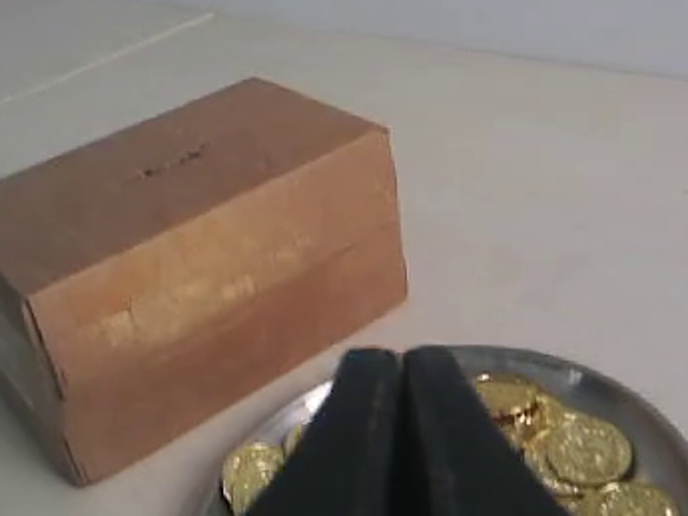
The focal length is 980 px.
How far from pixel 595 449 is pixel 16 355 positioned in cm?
25.9

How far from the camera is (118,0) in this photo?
1200mm

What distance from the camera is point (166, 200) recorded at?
1.524ft

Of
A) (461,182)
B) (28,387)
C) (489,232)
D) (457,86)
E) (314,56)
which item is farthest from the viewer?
(314,56)

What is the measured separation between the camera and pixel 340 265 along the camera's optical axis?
507 mm

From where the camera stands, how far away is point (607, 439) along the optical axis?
0.418 m

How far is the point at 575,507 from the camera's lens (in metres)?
0.392

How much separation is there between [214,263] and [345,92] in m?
0.393

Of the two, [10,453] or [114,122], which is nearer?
[10,453]

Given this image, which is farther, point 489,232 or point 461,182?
point 461,182

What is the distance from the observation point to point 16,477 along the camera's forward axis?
48.3 centimetres

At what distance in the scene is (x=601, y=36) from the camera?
0.760 m

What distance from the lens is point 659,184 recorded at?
606 millimetres

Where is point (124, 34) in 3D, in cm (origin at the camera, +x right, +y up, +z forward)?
(-24.1, 24.6, 107.7)

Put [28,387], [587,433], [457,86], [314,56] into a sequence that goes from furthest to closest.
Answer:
1. [314,56]
2. [457,86]
3. [28,387]
4. [587,433]

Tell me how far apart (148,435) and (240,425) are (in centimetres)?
4.3

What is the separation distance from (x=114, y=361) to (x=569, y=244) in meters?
0.266

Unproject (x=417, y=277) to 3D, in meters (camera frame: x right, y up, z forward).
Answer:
(0.042, -0.011, 0.565)

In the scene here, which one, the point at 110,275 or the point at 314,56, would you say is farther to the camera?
the point at 314,56

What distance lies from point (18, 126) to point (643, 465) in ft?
2.174

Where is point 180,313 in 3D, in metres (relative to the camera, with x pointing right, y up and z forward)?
(-0.074, -0.025, 0.459)

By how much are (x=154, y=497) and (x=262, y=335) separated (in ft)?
0.289

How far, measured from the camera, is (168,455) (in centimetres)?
47.7
